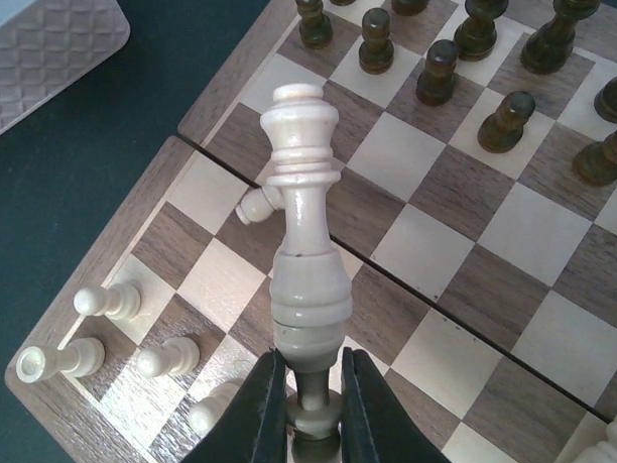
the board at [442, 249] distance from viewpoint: 155 mm.
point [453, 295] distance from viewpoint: 151 mm.
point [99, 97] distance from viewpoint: 236 mm.
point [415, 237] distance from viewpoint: 158 mm.
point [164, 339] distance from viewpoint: 171 mm.
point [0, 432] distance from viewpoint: 203 mm.
